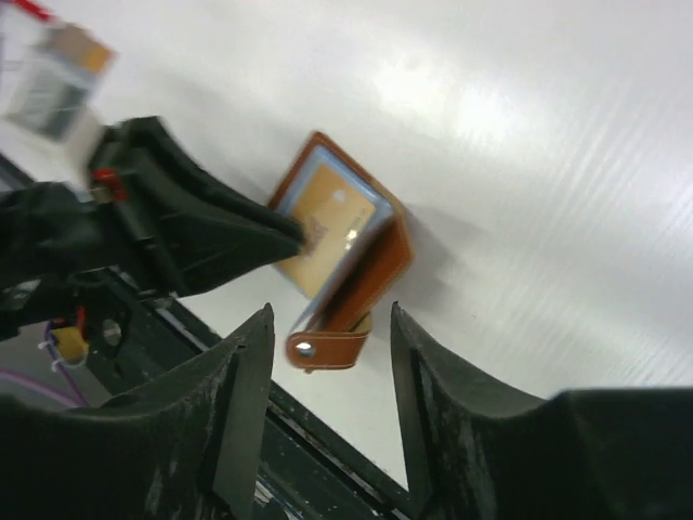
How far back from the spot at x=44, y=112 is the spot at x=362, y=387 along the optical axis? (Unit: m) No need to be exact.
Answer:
0.14 m
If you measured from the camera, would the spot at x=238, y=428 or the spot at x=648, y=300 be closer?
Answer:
the spot at x=238, y=428
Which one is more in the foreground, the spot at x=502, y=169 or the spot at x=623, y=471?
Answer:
the spot at x=623, y=471
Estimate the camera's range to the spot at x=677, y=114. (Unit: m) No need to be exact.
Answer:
0.21 m
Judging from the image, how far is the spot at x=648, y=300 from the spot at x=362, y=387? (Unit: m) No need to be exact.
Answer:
0.19 m
